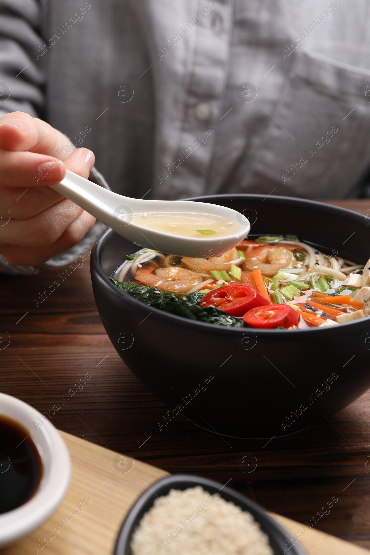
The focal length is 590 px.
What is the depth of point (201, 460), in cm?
26.8
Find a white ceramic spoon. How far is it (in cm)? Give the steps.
Position in the image: (144, 235)
Edge pixels: (51, 186), (239, 241)
Apparent size = √((239 - 51)² + (241 - 186)²) = 196 px
Physical size ≈ 10.7 cm
Depth = focal length · physical size / apparent size = 590 · 10.7 / 196 = 32.2 cm
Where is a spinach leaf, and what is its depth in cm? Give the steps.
Position in the image: (179, 304)
Edge pixels: (109, 279), (243, 325)
Apparent size = √((243 - 109)² + (325 - 279)²) = 142 px
Physical size ≈ 7.1 cm
Depth = focal length · physical size / apparent size = 590 · 7.1 / 142 = 29.5 cm
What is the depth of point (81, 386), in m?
0.309
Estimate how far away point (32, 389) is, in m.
0.307
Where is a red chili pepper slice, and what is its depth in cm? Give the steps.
Position in the image: (234, 299)
Edge pixels: (202, 299), (268, 301)
Apparent size = √((268 - 202)² + (301 - 299)²) = 66 px
Physical size ≈ 3.4 cm
Depth = focal length · physical size / apparent size = 590 · 3.4 / 66 = 30.4 cm
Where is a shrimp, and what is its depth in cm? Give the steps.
Position in the image: (168, 279)
Edge pixels: (136, 275), (201, 282)
Apparent size = √((201 - 136)² + (282 - 275)²) = 65 px
Physical size ≈ 4.0 cm
Depth = focal length · physical size / apparent size = 590 · 4.0 / 65 = 36.3 cm
